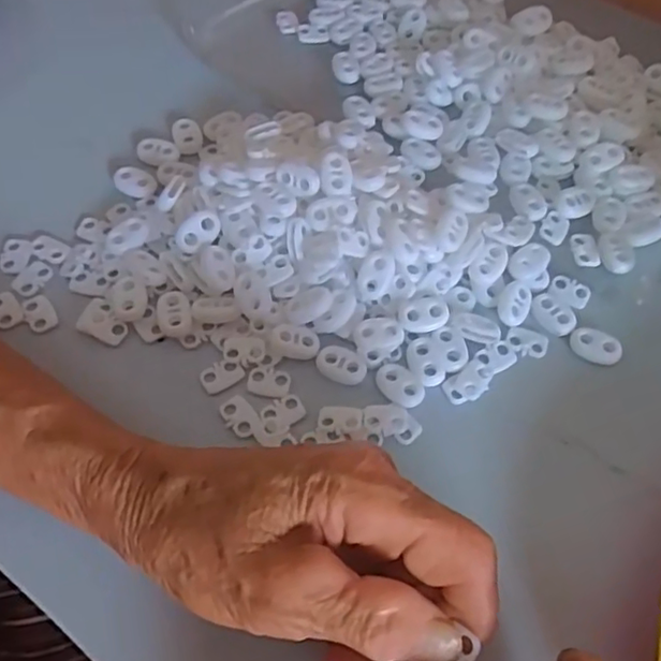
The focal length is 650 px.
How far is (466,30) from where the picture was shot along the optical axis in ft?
1.196

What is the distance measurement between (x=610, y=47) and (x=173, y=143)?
246mm

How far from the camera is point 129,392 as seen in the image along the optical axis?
0.912 feet

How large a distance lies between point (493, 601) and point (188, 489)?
0.319 feet

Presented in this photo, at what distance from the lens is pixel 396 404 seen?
0.276 meters

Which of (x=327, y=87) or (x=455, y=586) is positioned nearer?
(x=455, y=586)

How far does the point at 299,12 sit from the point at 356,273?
7.24 inches

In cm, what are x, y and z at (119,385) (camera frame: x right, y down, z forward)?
(-9.0, 2.4, 28.0)

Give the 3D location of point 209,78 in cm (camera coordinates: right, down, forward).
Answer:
(-7.1, -14.7, 38.2)

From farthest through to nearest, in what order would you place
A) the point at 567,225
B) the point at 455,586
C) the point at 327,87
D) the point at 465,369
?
the point at 327,87, the point at 567,225, the point at 465,369, the point at 455,586

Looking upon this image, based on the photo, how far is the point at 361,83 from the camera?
0.357 m

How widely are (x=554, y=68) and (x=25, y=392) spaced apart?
0.306m

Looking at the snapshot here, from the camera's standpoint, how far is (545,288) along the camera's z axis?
0.305m

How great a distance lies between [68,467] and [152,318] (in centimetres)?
9.3

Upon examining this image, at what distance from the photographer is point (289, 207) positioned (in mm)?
295

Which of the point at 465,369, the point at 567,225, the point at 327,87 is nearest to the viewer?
the point at 465,369

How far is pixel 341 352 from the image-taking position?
284 mm

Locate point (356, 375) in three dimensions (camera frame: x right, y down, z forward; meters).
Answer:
(0.011, 0.019, 0.282)

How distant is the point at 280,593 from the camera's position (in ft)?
0.588

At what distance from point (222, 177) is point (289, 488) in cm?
16.8

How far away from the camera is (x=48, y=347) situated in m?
0.287
